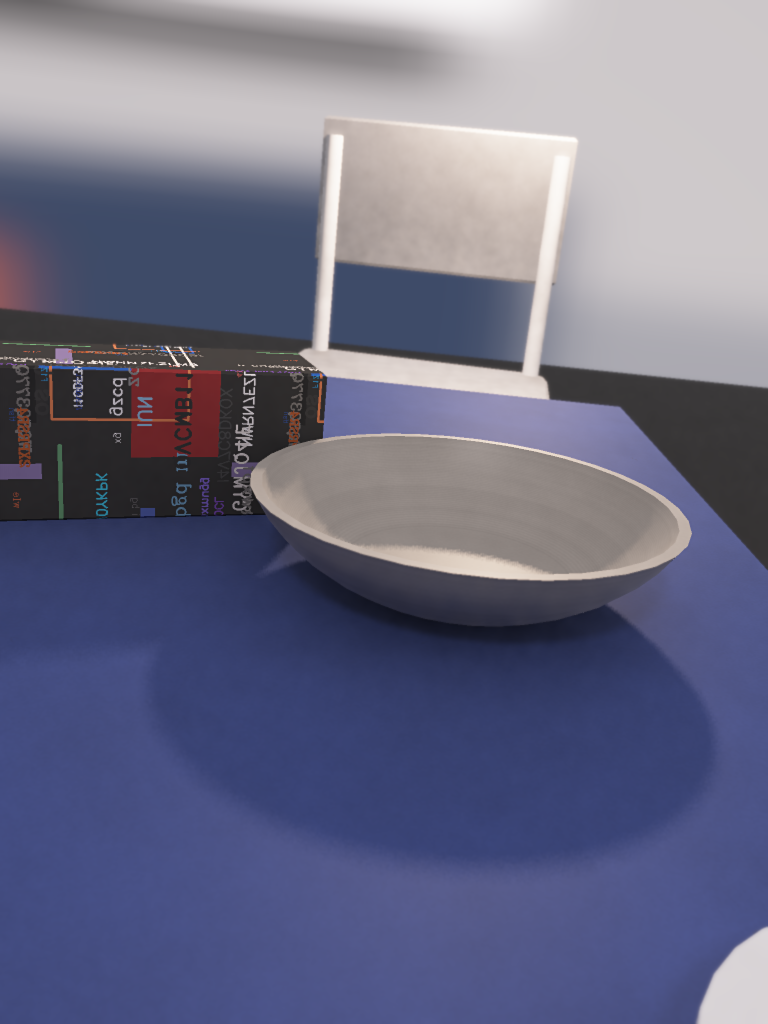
Operator: Please report the distance between the lens and pixel (753, 1000). (Unit: cm)
Robot: About 10.0 cm.
Operator: What is the depth value of the bowl at (467, 525) (cm)?
Robot: About 28.0 cm.
Operator: What is the depth value of pixel (68, 334) (cm)?
Robot: About 409.7 cm.
Operator: Given 24 cm, is pixel (429, 980) nearer the camera than that?
Robot: Yep.
Operator: Tell me if pixel (467, 604) is farther away than pixel (201, 407).
Robot: Nope.
Operator: depth from camera for pixel (465, 486)
(Unit: cm)
Robot: About 28.9 cm.
Operator: Give the depth of pixel (415, 531) relative to the camera. (Unit: cm)
Robot: About 27.3 cm.
